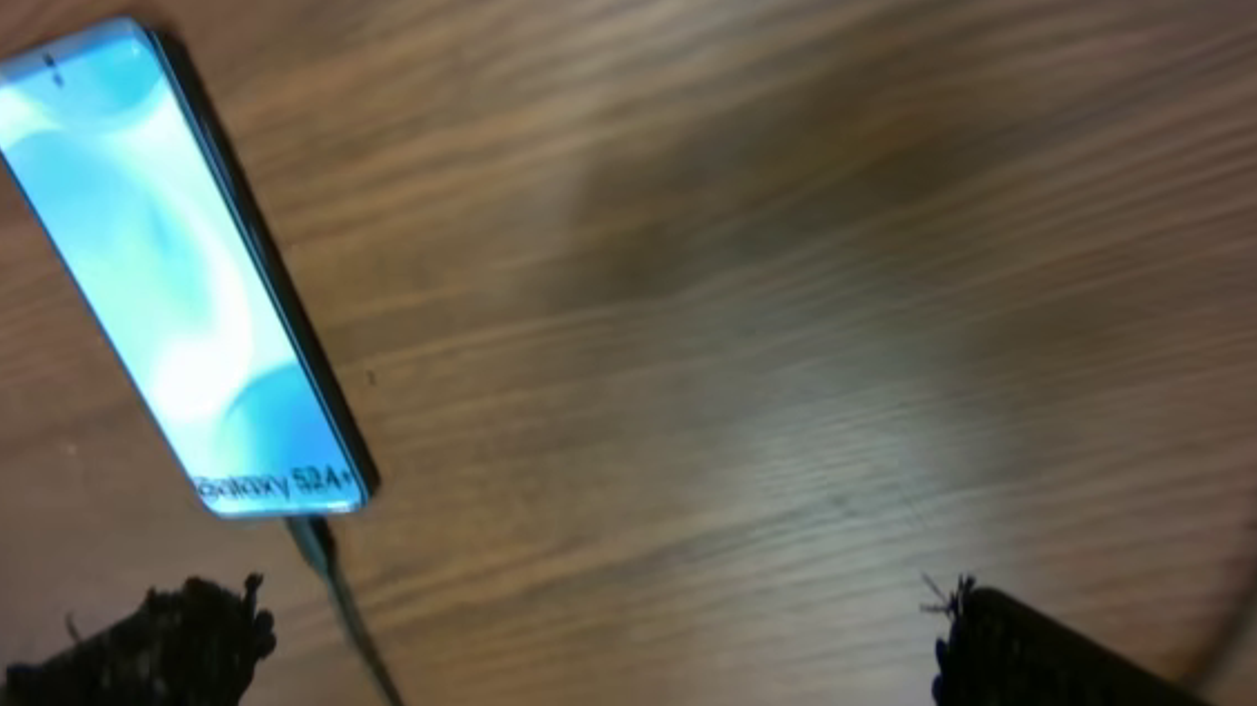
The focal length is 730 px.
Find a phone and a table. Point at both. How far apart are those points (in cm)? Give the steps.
Phone: pixel (174, 272), depth ≈ 23.6 cm
Table: pixel (794, 226), depth ≈ 18.6 cm
Gap in the image plane ≈ 19.0 cm
Depth gap = 23.6 - 18.6 = 5.0 cm
Distance = √(gap in the image plane² + depth gap²) = √(19.0² + 5.0²) = 19.6 cm
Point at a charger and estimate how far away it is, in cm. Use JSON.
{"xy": [357, 626], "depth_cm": 30.6}
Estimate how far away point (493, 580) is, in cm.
27.3
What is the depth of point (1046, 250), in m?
0.174
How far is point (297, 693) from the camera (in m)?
0.341
